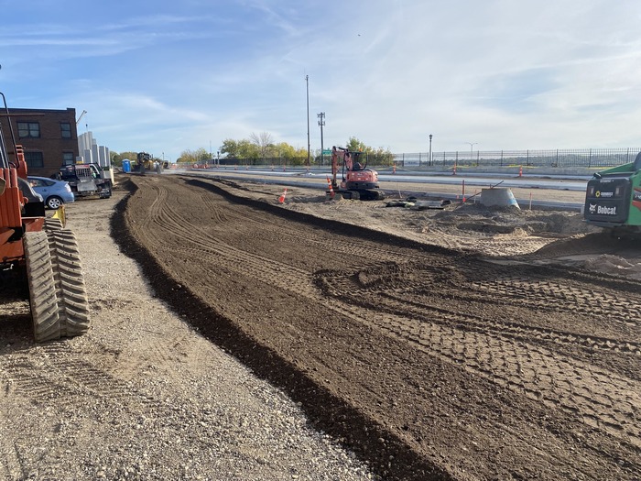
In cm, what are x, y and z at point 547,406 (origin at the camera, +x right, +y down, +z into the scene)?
(184, 134, 383)

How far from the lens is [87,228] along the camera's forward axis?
15570 millimetres

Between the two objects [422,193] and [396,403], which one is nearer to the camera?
[396,403]

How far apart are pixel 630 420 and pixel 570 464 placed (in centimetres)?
91

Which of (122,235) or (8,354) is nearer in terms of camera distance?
(8,354)

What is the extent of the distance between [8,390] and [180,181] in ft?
118

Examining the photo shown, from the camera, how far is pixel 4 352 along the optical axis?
495 cm

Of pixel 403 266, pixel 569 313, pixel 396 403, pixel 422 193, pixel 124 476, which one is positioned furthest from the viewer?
pixel 422 193

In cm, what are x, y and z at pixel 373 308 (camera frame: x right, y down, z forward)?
(72, 93, 646)

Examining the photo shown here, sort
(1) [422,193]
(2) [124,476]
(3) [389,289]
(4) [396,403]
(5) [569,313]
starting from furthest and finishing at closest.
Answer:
1. (1) [422,193]
2. (3) [389,289]
3. (5) [569,313]
4. (4) [396,403]
5. (2) [124,476]

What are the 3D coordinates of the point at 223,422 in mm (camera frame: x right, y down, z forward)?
(-744, 1403, 3635)

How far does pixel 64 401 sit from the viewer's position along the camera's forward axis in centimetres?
396

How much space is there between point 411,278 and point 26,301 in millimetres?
5829

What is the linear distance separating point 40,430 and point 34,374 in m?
1.11

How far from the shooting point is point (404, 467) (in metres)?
3.07

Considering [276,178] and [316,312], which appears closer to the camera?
[316,312]

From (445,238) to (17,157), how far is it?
946 centimetres

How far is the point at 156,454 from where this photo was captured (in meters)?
3.22

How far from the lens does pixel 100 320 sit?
6.03 meters

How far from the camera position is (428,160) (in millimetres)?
64750

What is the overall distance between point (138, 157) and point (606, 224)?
6265cm

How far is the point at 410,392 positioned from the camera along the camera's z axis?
4.05 metres

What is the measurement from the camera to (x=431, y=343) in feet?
17.0
